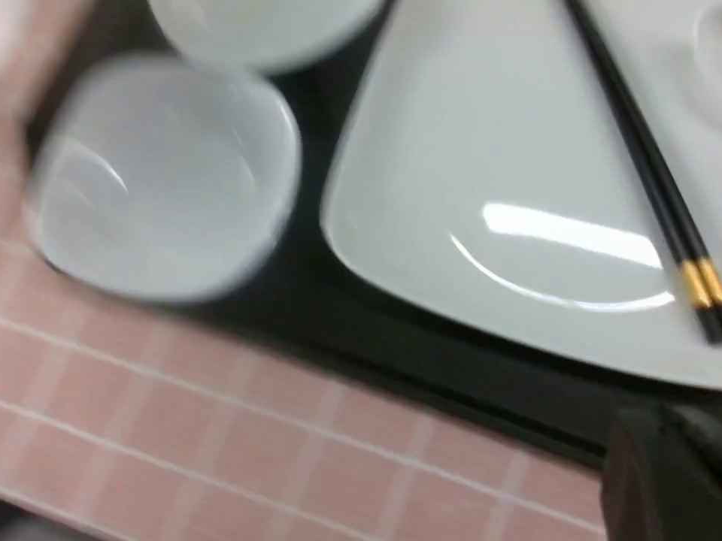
Is the spot at <317, 55> further back in the scene than the spot at <649, 207>? (yes/no)
Yes
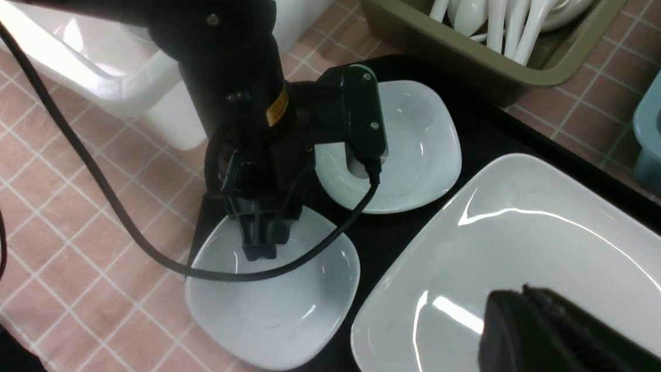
Is the spot at <331, 177> further back in the scene than the spot at <126, 50>? (yes/no)
No
